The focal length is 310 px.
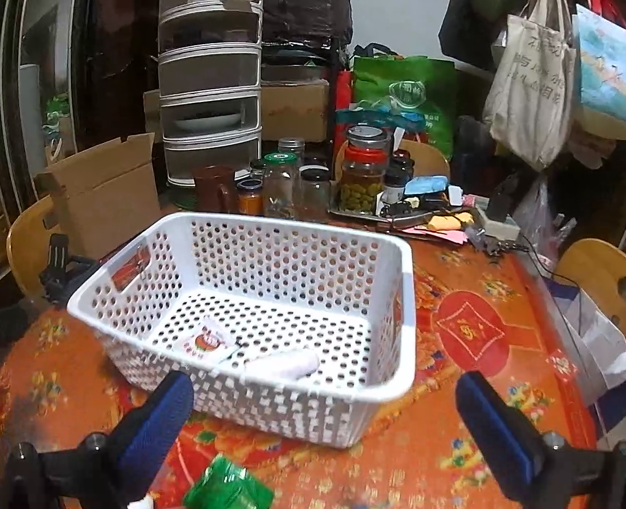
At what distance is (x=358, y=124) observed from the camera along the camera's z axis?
103.2 centimetres

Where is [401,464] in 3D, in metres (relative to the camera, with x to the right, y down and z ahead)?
(0.081, 0.192, 0.231)

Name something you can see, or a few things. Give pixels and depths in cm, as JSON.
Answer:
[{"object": "cardboard box", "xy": [105, 192], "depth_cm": 48.1}, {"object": "basket", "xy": [379, 299], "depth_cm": 35.8}, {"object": "brown mug", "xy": [215, 189], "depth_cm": 56.7}, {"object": "white roll", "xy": [285, 364], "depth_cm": 29.5}, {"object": "small sachet", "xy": [204, 338], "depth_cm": 34.2}, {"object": "stacked white rack", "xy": [210, 70], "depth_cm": 53.5}]

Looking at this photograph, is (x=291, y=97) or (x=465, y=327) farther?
(x=291, y=97)

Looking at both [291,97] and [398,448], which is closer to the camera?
[398,448]

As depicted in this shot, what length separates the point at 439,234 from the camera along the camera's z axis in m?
0.57

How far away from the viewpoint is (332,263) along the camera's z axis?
1.207ft

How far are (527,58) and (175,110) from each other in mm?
855

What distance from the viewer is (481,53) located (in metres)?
0.69

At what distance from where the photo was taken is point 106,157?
46.0 centimetres

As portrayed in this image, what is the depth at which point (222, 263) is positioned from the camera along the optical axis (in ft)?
1.33

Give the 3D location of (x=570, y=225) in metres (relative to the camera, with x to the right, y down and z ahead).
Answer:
(0.748, -0.105, 0.679)

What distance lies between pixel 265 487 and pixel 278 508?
0.03 m

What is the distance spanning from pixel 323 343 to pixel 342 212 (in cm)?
35.0

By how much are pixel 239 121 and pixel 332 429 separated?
2.093 feet

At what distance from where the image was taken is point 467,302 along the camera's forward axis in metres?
0.43

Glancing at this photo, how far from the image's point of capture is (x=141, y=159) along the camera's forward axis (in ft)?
1.77

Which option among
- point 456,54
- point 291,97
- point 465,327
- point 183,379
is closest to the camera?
point 183,379
